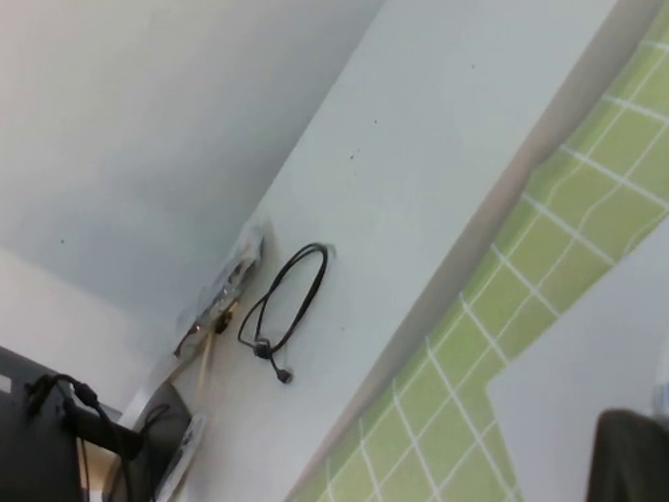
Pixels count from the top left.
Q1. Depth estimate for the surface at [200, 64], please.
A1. 1483mm

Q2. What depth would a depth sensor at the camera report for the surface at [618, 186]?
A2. 466mm

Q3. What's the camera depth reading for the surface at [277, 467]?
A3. 669mm

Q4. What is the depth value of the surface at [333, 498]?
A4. 555mm

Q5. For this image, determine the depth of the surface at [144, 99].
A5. 1503mm

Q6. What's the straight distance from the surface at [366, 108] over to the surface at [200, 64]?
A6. 594mm

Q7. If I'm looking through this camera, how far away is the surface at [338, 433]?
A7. 625mm

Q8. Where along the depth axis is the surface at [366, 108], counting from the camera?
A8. 988mm

